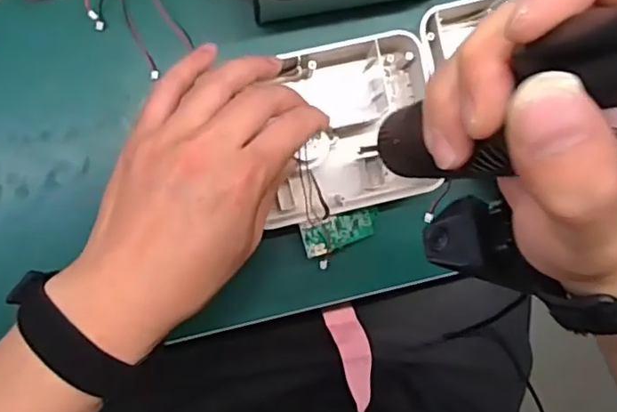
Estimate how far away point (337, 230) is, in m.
0.376
